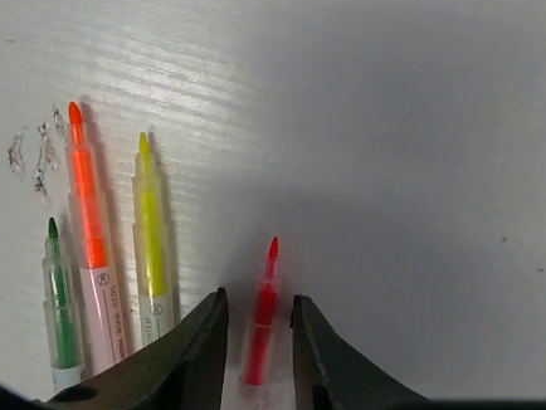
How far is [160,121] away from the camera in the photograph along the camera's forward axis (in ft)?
0.455

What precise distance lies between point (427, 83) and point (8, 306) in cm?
14.0

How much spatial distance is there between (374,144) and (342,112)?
1.2 centimetres

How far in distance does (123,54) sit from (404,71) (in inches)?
2.96

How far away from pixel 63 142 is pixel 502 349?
0.147 m

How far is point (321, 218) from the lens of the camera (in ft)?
0.472

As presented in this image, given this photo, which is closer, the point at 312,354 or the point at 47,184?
the point at 312,354

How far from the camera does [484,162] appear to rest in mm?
140

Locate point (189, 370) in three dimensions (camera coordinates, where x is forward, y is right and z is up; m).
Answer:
(0.089, -0.015, -0.031)

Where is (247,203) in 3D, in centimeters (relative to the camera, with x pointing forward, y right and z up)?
(14.3, -0.7, 0.0)

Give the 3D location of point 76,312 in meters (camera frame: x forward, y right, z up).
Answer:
(0.149, -0.060, -0.033)

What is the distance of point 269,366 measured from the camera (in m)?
0.154

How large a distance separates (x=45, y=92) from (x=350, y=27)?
84 millimetres

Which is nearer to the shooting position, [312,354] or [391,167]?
[312,354]

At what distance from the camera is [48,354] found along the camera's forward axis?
154 mm

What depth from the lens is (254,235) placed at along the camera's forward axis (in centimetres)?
14.5

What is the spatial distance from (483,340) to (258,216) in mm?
81

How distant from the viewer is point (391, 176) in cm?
14.1

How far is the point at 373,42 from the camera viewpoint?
0.439 feet

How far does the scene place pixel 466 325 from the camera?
15.1cm

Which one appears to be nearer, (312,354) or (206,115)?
(312,354)
